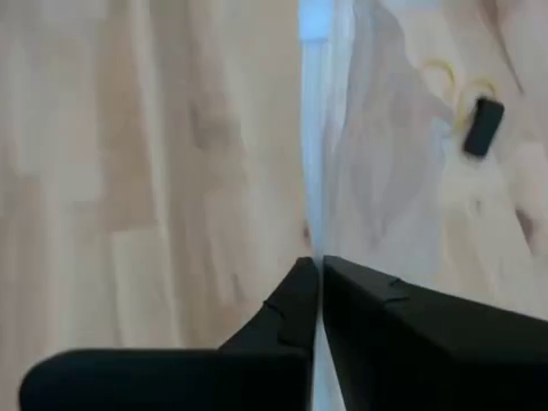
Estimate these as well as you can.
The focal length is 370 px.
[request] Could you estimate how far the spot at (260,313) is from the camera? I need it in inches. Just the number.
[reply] 2.7
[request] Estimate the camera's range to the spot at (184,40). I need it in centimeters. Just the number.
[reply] 37.4
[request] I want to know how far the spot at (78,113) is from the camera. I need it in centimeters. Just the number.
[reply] 36.1
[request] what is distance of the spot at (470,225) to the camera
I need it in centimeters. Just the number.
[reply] 31.7
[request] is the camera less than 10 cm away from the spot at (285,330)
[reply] yes
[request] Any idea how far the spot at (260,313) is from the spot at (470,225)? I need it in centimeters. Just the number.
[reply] 30.3
